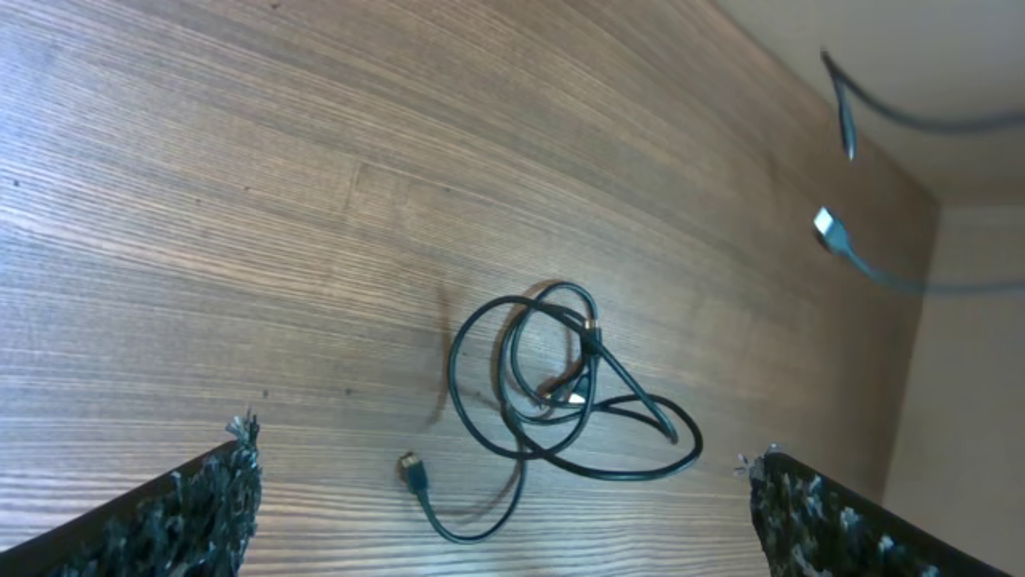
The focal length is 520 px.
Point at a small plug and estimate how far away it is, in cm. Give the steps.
Position in the image: (414, 472)
Endpoints: (408, 454), (420, 491)
Apparent size = sqrt((420 - 408)**2 + (491 - 454)**2) = 39 px
Real size ~ 3.0 cm
Depth = focal length * real size / apparent size = 520 * 3.0 / 39 = 40.0 cm
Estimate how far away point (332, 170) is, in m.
0.343
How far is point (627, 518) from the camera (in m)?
0.526
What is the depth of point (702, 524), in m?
0.595
